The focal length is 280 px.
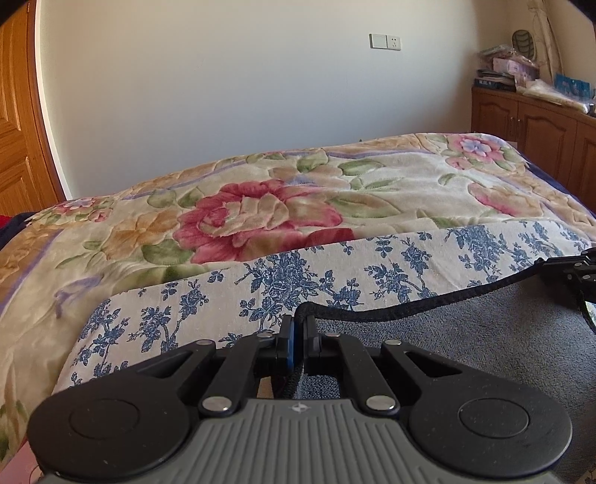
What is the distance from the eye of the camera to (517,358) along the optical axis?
0.474 ft

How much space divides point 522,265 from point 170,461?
338 millimetres

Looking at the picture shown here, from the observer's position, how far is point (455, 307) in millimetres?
198

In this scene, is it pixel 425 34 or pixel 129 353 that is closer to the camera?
pixel 129 353

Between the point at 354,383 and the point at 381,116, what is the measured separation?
1536mm

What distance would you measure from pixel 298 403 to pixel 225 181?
1.790 feet

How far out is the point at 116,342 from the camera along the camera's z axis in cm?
21.0

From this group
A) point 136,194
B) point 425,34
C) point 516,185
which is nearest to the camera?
point 516,185

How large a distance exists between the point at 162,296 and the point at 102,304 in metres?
0.086

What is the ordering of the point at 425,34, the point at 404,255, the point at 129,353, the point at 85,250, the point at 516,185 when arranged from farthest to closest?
the point at 425,34, the point at 516,185, the point at 85,250, the point at 404,255, the point at 129,353

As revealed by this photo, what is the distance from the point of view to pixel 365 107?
4.193 feet

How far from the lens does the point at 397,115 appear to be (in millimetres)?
1315

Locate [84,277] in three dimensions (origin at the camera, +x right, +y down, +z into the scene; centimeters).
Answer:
(-33.3, 3.0, 33.1)

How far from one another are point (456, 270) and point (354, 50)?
1357 mm

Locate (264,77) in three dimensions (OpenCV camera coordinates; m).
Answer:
(-0.175, -0.877, 1.133)

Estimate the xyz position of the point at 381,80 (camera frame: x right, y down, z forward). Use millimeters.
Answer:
(423, -928, 1196)

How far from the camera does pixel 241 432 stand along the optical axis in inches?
1.97

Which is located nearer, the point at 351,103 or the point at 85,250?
the point at 85,250

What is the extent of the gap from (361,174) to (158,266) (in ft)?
1.344

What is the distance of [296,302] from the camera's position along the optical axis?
23.8cm

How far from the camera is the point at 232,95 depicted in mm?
1163

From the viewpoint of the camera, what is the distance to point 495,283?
21.3cm
